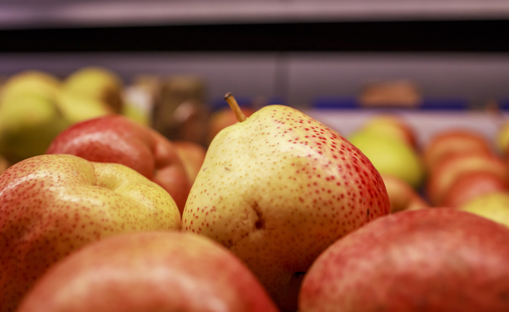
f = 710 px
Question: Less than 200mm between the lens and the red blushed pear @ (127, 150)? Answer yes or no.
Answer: no

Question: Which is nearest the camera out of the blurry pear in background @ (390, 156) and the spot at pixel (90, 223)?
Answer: The spot at pixel (90, 223) is in front.

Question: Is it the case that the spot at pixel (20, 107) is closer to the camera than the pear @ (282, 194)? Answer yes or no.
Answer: no

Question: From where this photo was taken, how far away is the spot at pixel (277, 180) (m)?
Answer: About 0.242m from the camera.

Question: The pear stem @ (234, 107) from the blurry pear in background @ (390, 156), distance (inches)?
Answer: About 13.6in, straight-line.

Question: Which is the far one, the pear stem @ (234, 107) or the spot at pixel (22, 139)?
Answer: It's the spot at pixel (22, 139).

